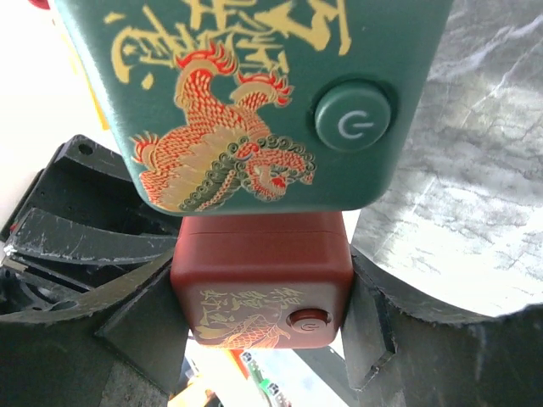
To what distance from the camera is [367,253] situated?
247 millimetres

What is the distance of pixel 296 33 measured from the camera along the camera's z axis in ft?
0.170

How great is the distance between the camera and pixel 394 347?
6.5 centimetres

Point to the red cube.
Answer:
[261, 289]

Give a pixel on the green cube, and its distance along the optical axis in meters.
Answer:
(255, 102), 0.060 meters

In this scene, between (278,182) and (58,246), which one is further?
(58,246)

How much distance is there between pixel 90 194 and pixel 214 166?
159 millimetres

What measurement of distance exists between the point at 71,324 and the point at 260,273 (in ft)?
0.167

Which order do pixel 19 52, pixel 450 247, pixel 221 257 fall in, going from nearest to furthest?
pixel 221 257 → pixel 450 247 → pixel 19 52

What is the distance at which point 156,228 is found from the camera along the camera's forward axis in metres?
0.221

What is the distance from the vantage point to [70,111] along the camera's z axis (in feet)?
2.101

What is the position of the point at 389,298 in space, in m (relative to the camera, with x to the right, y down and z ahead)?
(0.026, 0.023, 0.078)

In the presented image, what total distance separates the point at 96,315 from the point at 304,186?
5.0 cm

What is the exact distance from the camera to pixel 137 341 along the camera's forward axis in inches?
3.21

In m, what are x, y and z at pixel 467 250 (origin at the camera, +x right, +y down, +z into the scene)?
(0.099, 0.026, 0.174)

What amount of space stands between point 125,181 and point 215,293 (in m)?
0.122

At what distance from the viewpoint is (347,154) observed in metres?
0.068

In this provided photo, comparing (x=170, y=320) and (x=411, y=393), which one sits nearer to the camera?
(x=411, y=393)

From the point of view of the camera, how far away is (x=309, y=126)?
0.063 meters
